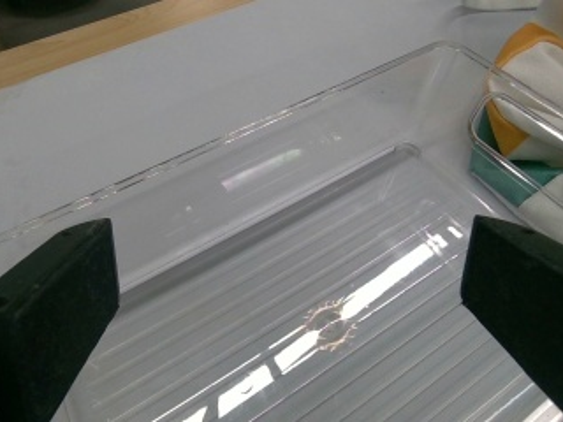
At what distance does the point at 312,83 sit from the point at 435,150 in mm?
108

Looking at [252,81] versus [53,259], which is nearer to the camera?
[53,259]

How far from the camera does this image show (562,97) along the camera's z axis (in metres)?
0.222

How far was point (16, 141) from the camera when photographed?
0.262m

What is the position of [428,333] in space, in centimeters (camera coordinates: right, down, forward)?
(7.3, 6.2, 19.8)

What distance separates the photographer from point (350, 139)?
27.4cm

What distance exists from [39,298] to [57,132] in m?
0.255

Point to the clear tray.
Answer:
[168, 176]

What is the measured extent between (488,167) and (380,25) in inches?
7.37

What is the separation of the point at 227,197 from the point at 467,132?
0.174 metres

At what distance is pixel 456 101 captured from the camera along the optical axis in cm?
28.5

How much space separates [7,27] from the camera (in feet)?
4.694

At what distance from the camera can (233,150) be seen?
265 millimetres

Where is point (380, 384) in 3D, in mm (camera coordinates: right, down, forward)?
(46, 81, 183)

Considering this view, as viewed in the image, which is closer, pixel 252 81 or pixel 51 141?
pixel 51 141

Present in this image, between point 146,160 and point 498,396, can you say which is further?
point 146,160

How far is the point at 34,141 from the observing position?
26.3 centimetres

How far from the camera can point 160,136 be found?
10.66 inches
